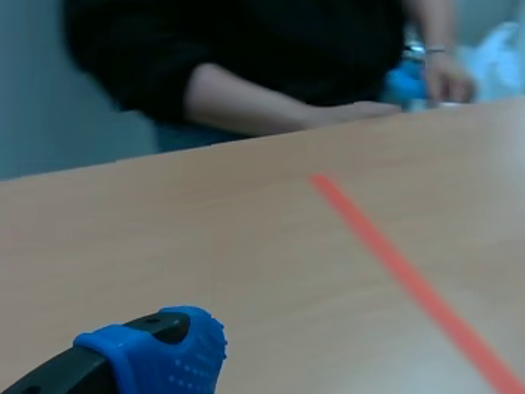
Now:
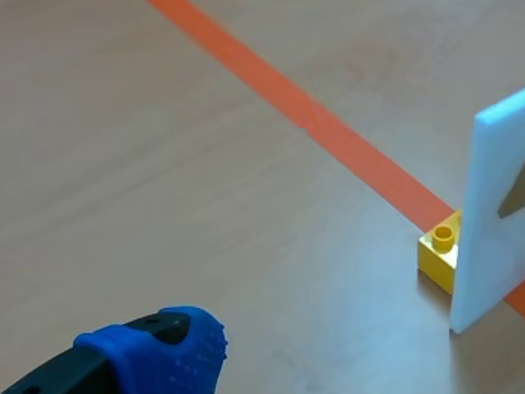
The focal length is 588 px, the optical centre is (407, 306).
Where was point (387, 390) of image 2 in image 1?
out of view
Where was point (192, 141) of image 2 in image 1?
[347, 302]
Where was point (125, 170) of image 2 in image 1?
[300, 312]
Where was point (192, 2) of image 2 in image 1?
[356, 205]
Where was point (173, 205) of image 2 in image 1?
[330, 343]
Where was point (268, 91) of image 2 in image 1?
[403, 277]
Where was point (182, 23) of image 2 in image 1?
[348, 218]
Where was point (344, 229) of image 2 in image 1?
[446, 383]
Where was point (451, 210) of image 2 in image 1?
[522, 385]
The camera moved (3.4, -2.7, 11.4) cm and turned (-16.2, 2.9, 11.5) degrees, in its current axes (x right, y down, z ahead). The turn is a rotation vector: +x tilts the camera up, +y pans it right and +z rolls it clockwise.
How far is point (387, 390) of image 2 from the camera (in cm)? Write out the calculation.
Match in image 1: out of view, so can't triangulate
Depth by eye: about 22.7 cm
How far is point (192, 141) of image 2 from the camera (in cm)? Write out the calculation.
Match in image 1: (347, 302)
Lens distortion: small
With the camera's turn undone = (347, 302) rotated by (16.2, -2.9, -11.5) degrees = (297, 147)
Parallax in x = 297 - 192 = 105 px
Pixels from centre = 297 - 407 = -110 px
Depth = (focal length * move right - pixels from centre * move ahead) / parallax = (588 * 3.4 - (-110) * 11.4) / 105 = (1999.2 - (-1254)) / 105 = 3253.2 / 105 = 31.0 cm
